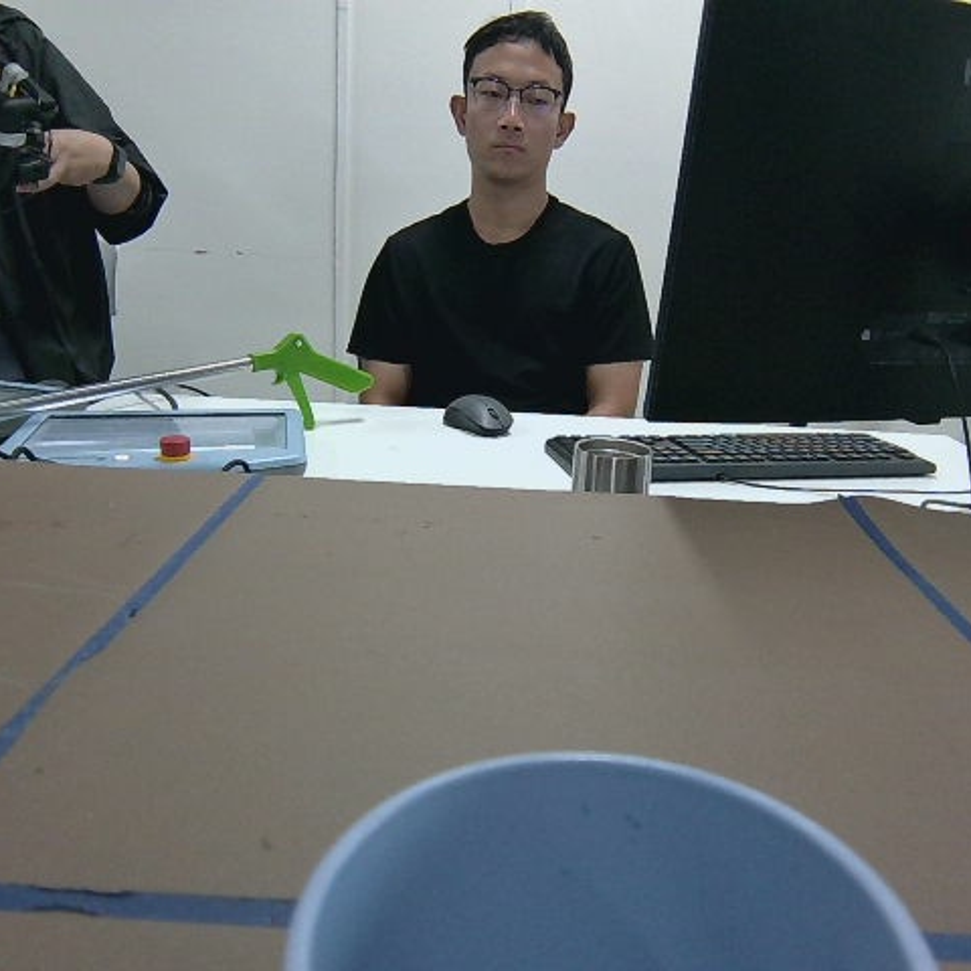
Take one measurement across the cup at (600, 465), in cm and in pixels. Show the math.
Physical size ~ 5.6 cm
Endpoints: (571, 465), (650, 465)
Apparent size = 650 - 571 = 79 px
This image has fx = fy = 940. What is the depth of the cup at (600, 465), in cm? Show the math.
Distance = focal length * physical size / apparent size = 940 * 5.6 / 79 = 66.6 cm
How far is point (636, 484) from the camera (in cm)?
66.5
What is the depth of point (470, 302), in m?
1.515
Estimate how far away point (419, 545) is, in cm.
52.6
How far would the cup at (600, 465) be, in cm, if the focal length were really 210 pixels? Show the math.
Distance = focal length * physical size / apparent size = 210 * 5.6 / 79 = 14.9 cm
